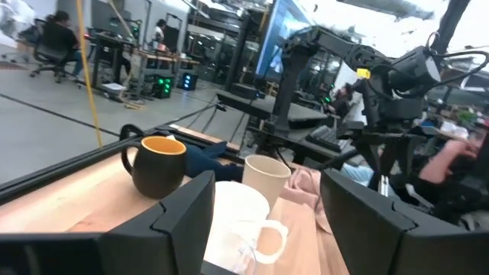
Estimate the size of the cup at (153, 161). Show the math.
Actual size ~ 12.9 cm
Endpoints: (153, 136), (153, 198)
Size in pixels = 198 - 136 = 62 px
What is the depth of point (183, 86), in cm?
562.0
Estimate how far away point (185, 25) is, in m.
5.17
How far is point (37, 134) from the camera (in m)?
2.45
